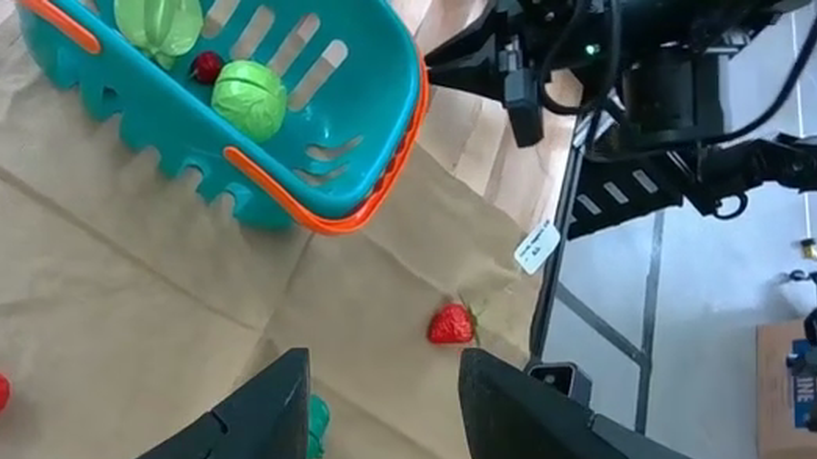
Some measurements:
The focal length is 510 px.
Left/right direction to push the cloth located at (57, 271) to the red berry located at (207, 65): right.
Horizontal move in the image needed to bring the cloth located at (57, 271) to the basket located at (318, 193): right.
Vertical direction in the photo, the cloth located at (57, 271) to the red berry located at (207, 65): up.
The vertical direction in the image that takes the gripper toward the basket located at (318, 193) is up.
